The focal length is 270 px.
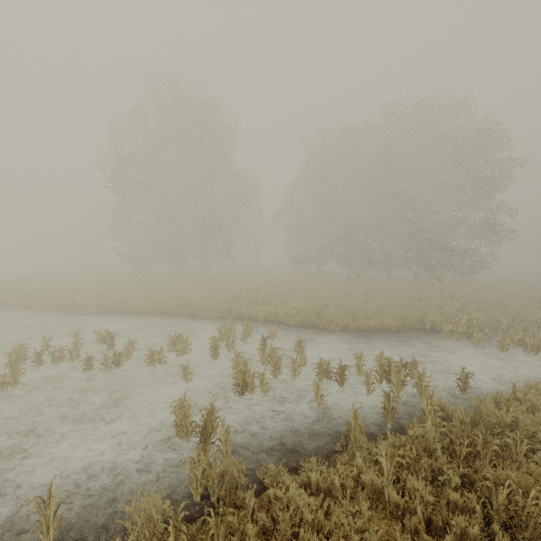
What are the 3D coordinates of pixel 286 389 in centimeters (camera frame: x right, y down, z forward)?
(44, 333, 758)

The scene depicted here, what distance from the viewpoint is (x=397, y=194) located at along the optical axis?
86.0ft

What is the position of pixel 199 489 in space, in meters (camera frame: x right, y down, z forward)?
(-1.07, 3.29, 4.06)

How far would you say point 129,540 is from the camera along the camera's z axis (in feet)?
10.1

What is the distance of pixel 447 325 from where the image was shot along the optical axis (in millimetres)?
11602

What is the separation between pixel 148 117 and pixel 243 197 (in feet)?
34.8

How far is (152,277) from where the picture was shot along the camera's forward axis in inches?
1046

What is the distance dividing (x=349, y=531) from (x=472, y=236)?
25348mm

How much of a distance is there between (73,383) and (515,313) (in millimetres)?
20794

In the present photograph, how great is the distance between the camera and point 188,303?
1603 cm

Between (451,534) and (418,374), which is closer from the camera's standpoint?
(451,534)

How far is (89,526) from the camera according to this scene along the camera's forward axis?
12.1 ft

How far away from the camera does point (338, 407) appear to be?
667 centimetres

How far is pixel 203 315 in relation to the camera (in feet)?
47.5

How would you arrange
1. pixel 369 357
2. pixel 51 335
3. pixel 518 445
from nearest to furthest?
pixel 518 445, pixel 369 357, pixel 51 335

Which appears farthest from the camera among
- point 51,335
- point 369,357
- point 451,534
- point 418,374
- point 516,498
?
point 51,335

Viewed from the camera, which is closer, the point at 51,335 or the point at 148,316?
the point at 51,335

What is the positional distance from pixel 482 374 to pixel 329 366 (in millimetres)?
5116

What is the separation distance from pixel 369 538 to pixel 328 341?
26.1 ft

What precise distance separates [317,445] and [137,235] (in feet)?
93.7

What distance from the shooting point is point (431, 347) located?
1089cm

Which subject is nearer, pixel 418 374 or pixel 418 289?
pixel 418 374
